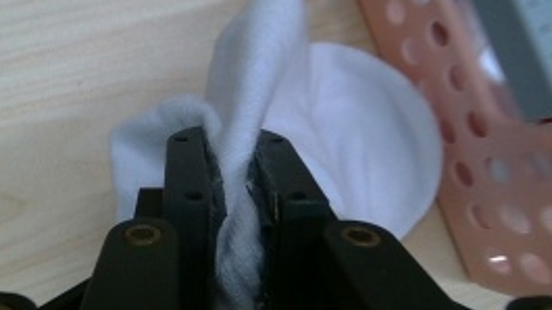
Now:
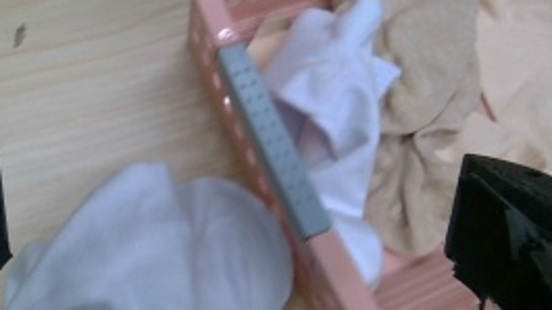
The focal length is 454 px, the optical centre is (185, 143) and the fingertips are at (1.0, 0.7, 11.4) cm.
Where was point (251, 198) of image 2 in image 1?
[389, 72]
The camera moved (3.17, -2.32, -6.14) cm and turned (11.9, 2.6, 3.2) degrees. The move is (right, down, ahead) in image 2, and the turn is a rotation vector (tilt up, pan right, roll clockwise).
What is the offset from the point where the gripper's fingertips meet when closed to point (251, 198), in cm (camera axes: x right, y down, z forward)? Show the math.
Match in image 1: (389, 72)
Lens distortion: small
Corrected for the turn = (389, 72) rotated by (-11.9, -2.6, -3.2) degrees = (361, 157)
Shift in x = 361 - 251 = 110 px
Pixels from centre = 361 - 185 = 176 px
Depth = (focal length · move right - pixels from centre · move ahead) / shift = (454 · 3.17 - 176 · (-6.14)) / 110 = (1439.18 - (-1080.64)) / 110 = 2519.82 / 110 = 22.9 cm
Right of the camera = (x - centre x) · depth / focal length = (251 - 185) · 22.9 / 454 = 3.3 cm
Down from the camera = (y - centre y) · depth / focal length = (198 - 143) · 22.9 / 454 = 2.8 cm
From the fingertips = (right, down, depth) - fingertips = (3.3, 2.8, 22.9) - (1.0, 0.7, 11.4) = (2.3, 2.1, 11.5) cm
Is that point where the fingertips would close? no
